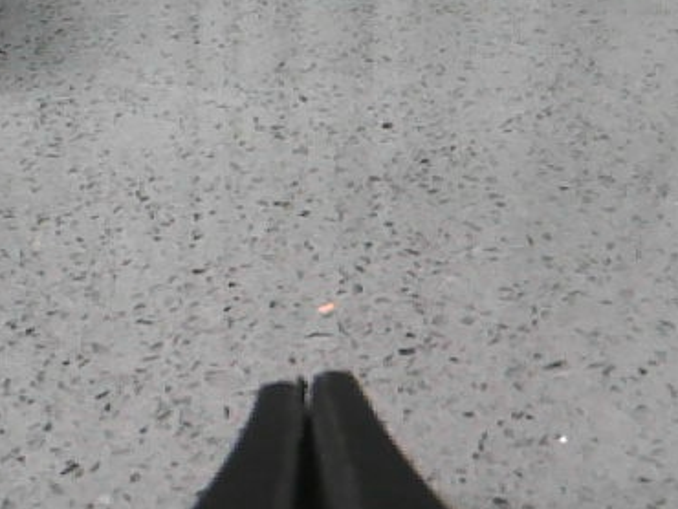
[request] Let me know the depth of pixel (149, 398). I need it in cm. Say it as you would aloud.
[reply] Seventeen centimetres
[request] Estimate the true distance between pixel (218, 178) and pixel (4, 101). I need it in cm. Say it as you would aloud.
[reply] Eight centimetres
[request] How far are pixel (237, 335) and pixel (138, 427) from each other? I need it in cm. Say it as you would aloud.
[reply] Three centimetres
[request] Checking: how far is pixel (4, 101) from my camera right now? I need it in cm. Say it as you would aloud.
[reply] Twenty-five centimetres
